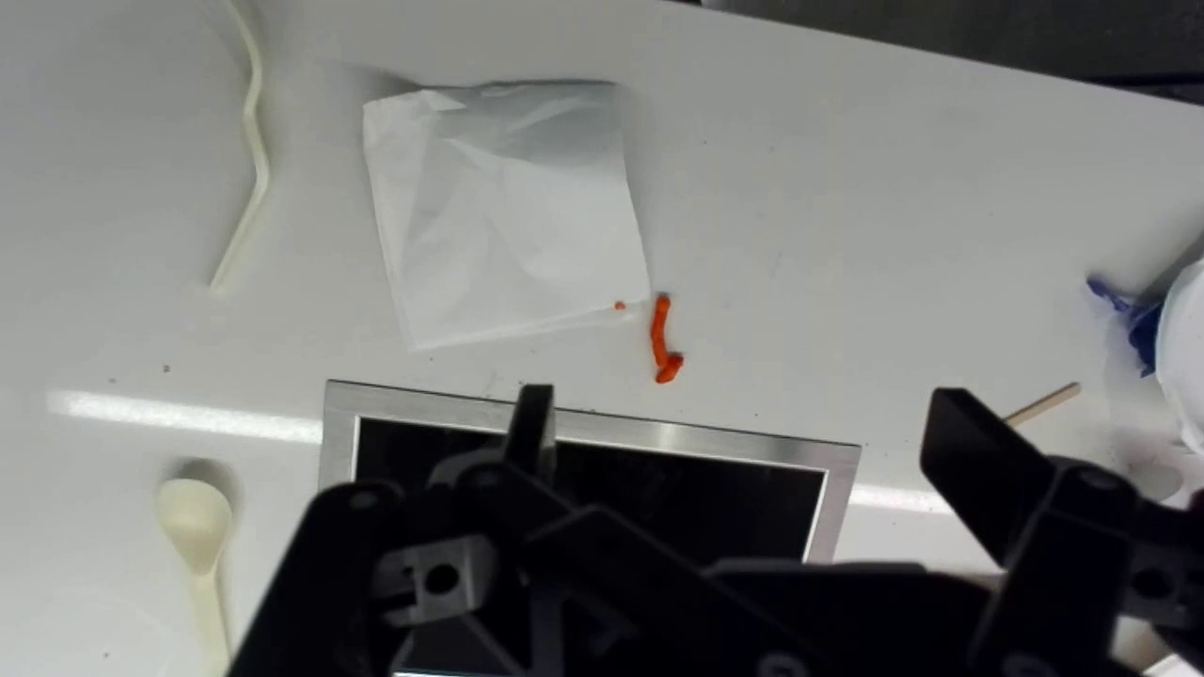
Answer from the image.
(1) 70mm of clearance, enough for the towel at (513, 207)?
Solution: No.
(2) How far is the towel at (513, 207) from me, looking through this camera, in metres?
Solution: 0.333m.
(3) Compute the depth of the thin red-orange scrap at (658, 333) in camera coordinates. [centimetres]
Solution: 35.4cm.
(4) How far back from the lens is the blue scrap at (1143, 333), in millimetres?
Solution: 370mm.
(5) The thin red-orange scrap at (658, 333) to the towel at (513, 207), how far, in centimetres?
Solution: 9.6cm.
